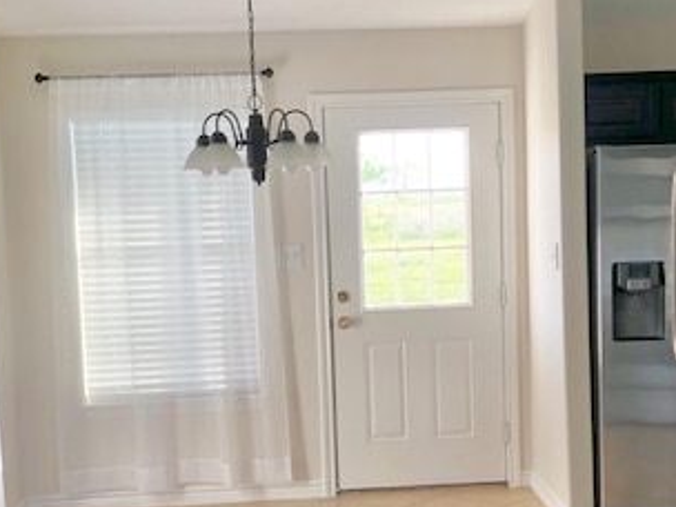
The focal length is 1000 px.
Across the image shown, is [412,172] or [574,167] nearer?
[574,167]

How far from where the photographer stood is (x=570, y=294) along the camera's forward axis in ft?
14.7

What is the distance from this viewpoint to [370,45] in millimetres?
5228

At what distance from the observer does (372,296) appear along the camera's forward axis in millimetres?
5278

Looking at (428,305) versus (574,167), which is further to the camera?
(428,305)

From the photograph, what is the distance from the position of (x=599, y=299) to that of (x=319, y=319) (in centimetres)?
148

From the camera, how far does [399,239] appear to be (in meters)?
5.28

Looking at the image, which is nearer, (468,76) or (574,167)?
(574,167)

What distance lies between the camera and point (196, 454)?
5.16 m

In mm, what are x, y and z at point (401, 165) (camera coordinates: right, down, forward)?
(333, -456, 5265)

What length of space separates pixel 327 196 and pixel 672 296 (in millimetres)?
1793

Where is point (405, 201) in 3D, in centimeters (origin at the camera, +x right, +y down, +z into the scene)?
(36, -27, 528)

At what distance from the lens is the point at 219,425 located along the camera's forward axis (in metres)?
5.12

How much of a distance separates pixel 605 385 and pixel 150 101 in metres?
2.60

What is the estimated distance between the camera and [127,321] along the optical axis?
5083 mm

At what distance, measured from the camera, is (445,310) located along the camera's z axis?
5.28 m

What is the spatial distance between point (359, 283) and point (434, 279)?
0.40m

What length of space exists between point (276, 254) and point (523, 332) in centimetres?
137

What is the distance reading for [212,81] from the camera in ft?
16.7

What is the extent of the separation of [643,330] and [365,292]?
1465 millimetres

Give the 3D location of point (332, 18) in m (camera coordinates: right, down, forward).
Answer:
(-0.03, -1.16, 5.07)
